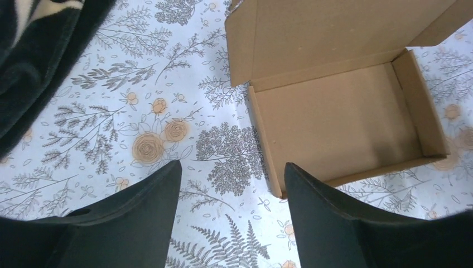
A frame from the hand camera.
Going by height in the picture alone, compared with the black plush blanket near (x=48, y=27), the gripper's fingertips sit lower.
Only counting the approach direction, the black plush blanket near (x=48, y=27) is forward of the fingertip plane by 213 millimeters.
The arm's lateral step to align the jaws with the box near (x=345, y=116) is 138 millimeters to the right.
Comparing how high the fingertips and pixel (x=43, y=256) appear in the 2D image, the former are higher.
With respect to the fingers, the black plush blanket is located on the left.
